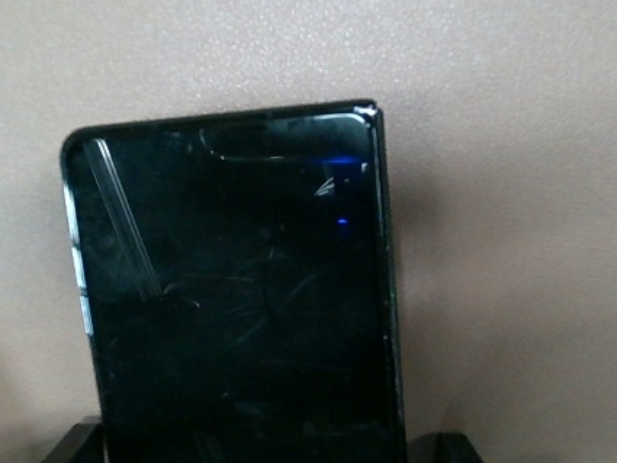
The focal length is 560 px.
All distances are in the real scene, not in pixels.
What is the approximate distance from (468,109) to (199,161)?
0.196 ft

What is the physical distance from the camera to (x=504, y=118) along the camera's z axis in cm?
12.4

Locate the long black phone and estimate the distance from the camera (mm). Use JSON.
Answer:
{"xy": [237, 337], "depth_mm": 123}

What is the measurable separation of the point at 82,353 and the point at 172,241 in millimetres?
47

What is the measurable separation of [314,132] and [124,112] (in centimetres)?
4.7

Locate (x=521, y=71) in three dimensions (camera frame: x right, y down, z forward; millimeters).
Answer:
(46, -35, 122)

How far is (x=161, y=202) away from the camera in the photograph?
0.387ft

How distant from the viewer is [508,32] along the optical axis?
120 millimetres

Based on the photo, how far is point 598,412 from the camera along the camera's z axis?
0.138 metres

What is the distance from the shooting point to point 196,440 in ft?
0.421

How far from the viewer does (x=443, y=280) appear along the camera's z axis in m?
0.133

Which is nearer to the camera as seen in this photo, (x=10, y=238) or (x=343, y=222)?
(x=343, y=222)

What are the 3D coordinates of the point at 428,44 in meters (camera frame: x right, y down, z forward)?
(0.026, -0.041, 0.122)

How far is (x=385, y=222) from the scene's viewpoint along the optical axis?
0.387 feet

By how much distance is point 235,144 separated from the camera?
0.115m

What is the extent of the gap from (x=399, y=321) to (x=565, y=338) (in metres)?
0.040

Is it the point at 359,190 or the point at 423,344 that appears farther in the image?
the point at 423,344
